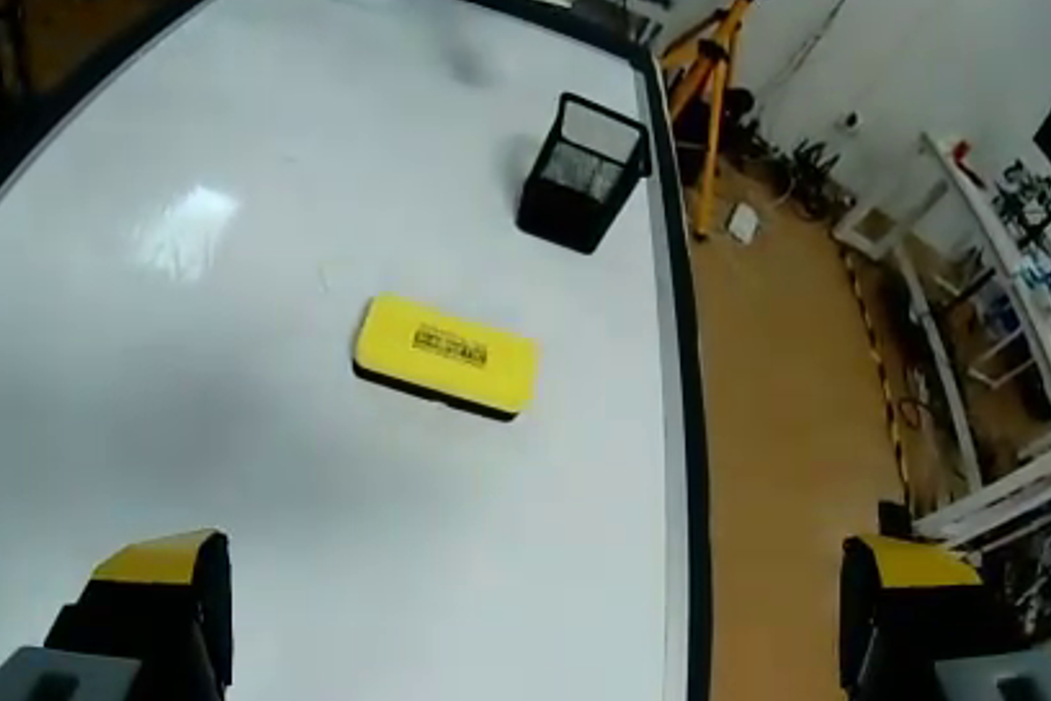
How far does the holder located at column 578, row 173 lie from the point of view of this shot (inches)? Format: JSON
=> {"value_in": 15.7}
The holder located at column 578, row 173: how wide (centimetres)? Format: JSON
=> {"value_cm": 7.5}
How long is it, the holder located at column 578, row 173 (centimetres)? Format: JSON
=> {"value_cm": 11.9}
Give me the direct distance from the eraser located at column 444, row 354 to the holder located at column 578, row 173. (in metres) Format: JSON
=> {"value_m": 0.171}
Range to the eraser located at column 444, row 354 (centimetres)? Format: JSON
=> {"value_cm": 33.1}
